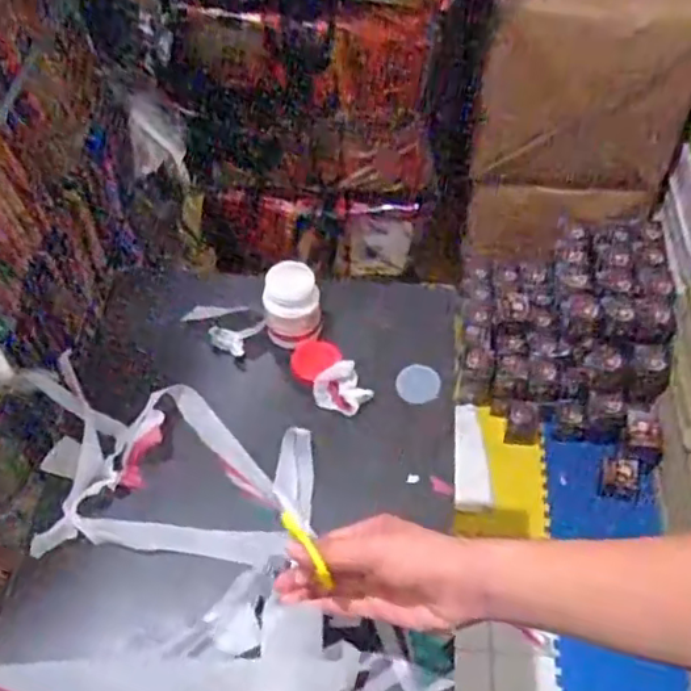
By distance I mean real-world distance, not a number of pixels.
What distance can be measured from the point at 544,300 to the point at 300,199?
0.55m

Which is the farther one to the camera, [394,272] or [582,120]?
[394,272]

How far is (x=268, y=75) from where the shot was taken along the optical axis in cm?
126.2

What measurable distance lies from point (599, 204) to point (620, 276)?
0.21 metres

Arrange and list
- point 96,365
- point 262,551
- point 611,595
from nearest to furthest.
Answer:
point 611,595 < point 262,551 < point 96,365

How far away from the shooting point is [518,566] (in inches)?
19.54

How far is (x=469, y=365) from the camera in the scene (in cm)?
146.7

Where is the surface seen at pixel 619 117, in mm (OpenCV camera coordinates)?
(487, -405, 1376)

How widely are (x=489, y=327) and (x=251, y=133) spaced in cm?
58.9

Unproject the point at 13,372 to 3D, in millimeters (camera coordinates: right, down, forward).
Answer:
(-359, 29, 794)

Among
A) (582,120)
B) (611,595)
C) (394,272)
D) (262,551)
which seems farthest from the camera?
(394,272)

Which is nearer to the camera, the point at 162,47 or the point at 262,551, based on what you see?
the point at 262,551

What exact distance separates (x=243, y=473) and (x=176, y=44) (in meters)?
0.84

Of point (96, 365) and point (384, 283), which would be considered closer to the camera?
point (96, 365)

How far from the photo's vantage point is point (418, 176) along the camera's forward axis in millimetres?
1438

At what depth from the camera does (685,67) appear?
125.2 cm

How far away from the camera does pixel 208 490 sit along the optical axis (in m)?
0.71

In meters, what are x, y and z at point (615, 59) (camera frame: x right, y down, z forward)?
(0.437, -0.463, 1.258)

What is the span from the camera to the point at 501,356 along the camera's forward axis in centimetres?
147.4

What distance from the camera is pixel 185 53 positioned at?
1.25 m

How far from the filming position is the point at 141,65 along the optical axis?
1.30 meters

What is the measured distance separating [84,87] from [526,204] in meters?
0.86

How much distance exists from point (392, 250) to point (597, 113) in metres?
0.44
